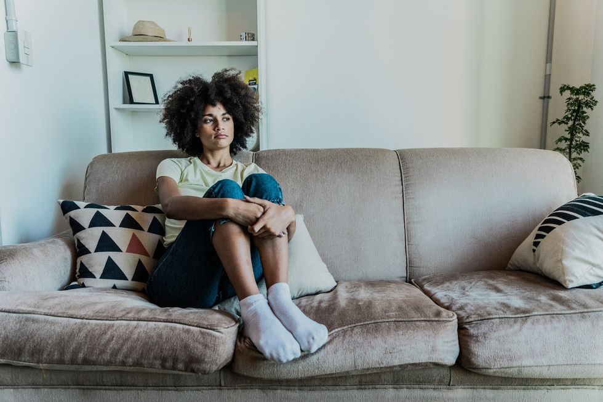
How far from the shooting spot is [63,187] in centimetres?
197

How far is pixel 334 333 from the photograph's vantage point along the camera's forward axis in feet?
3.48

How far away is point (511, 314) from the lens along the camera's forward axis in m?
1.11

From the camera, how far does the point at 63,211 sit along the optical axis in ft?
4.89

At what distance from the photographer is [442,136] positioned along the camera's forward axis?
2611 millimetres

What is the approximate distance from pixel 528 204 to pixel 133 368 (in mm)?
1431

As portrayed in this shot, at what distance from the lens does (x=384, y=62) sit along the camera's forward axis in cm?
257

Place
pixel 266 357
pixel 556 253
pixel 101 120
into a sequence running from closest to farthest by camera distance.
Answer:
1. pixel 266 357
2. pixel 556 253
3. pixel 101 120

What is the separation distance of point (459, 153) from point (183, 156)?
110 cm

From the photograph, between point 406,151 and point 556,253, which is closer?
point 556,253

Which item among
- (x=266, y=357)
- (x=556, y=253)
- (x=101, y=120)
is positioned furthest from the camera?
(x=101, y=120)

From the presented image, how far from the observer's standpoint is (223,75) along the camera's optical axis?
1774 mm

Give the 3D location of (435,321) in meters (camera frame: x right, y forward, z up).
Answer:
(0.33, 1.09, -0.30)

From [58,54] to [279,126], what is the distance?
3.86 ft

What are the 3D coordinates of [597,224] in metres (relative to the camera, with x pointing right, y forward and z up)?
(0.89, 1.33, -0.07)

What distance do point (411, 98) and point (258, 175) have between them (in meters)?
1.56

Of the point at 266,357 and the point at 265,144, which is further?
the point at 265,144

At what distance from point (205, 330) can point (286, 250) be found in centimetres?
33

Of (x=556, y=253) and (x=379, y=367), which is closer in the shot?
(x=379, y=367)

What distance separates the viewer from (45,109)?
1.84 meters

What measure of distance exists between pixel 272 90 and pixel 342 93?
1.34 ft

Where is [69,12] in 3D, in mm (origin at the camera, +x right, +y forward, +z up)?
(-1074, 2039, 874)

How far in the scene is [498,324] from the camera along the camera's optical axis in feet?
3.58
